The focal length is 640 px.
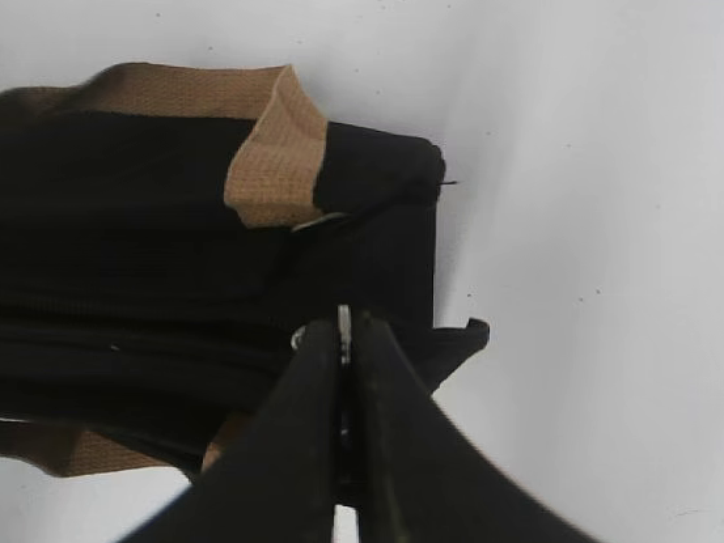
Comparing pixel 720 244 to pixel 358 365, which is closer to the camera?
pixel 358 365

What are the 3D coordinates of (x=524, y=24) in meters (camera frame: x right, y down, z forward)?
(0.090, -0.137, 0.352)

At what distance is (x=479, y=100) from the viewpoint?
0.358 m

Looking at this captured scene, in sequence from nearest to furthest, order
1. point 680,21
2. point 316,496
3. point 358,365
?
point 316,496 < point 358,365 < point 680,21

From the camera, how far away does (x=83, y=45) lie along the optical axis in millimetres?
367

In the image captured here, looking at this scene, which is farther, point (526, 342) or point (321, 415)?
point (526, 342)

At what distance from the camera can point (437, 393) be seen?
0.380 meters

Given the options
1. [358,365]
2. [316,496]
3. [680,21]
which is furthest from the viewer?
[680,21]

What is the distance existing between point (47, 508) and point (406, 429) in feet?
1.290

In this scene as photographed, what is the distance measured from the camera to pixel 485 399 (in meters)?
0.380

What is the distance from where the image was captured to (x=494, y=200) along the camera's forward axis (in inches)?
14.37

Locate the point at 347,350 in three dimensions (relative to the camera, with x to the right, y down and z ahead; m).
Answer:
(-0.002, 0.013, 0.105)

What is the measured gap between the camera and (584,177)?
361 millimetres

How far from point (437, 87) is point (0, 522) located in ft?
1.220

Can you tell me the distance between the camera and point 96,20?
1.195 feet

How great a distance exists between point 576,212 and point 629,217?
29 mm

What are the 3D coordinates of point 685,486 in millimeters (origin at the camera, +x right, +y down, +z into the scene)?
(185, 123, 380)

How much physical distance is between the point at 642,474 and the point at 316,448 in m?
0.357

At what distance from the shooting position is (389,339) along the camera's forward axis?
0.109 m

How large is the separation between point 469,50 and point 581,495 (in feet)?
0.865

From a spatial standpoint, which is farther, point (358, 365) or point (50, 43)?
point (50, 43)

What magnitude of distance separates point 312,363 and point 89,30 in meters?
0.341

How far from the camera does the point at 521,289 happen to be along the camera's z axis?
0.370 meters
